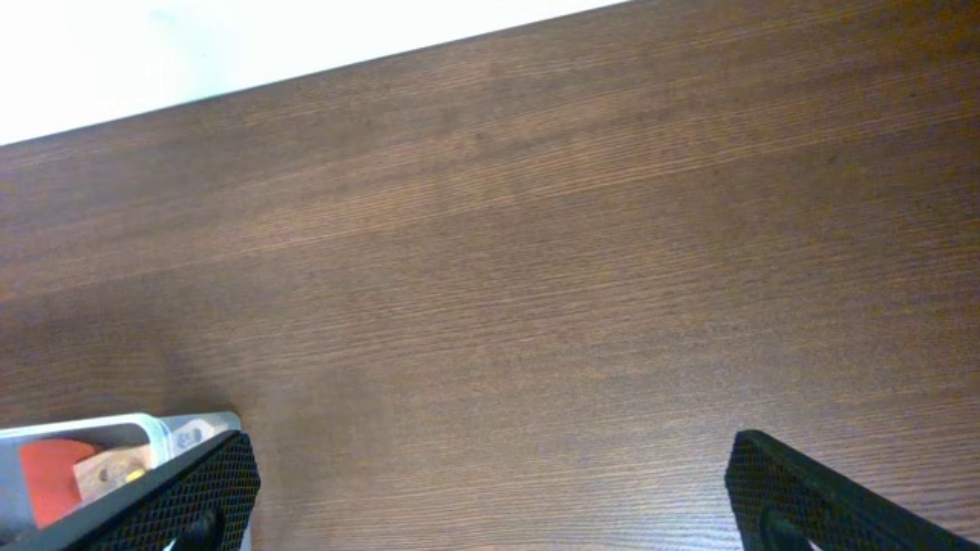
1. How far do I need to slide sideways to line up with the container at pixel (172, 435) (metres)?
left: 0.21
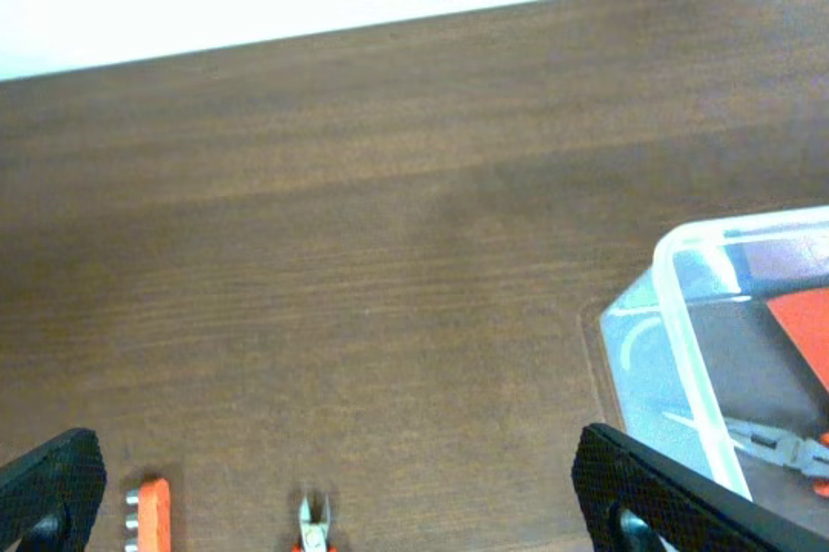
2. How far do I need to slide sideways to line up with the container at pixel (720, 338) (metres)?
right: 0.23
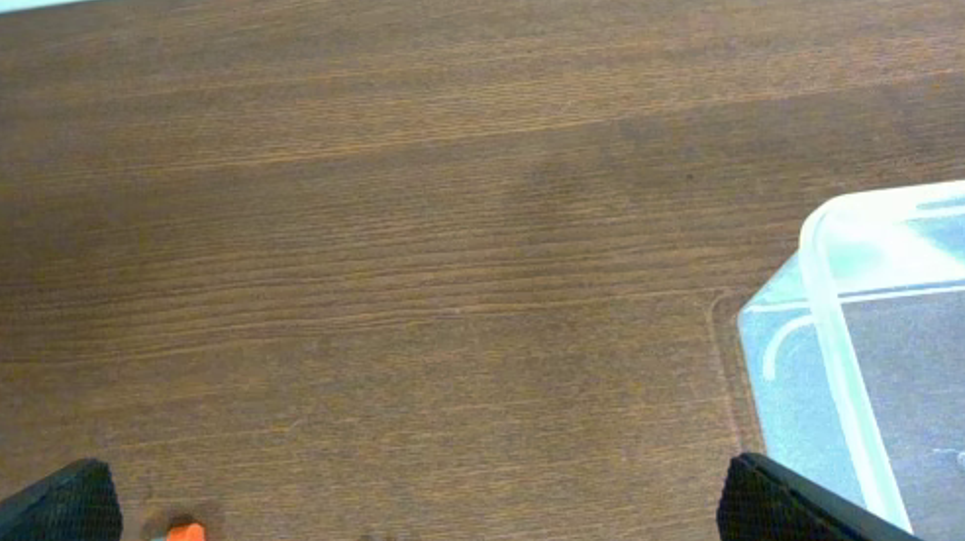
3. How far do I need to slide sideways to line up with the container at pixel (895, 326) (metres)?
right: 0.22
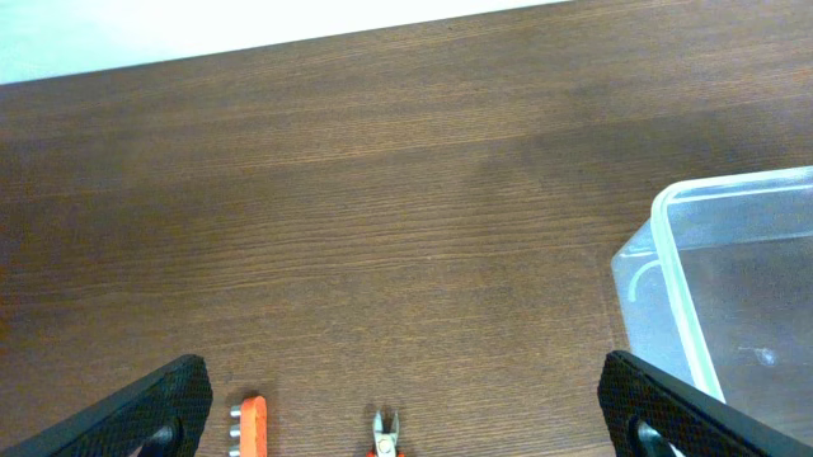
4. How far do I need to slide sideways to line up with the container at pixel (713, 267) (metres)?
right: 0.22
